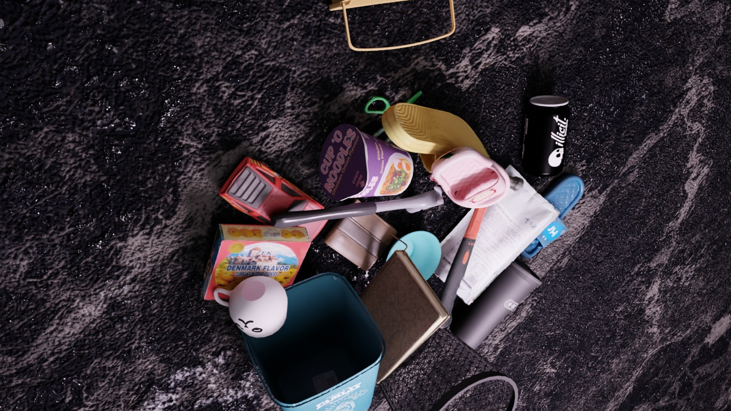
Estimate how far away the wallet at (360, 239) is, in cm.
95.7
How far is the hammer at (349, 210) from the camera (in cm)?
86.6
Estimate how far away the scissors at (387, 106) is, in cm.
90.4
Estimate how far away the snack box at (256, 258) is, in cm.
84.8
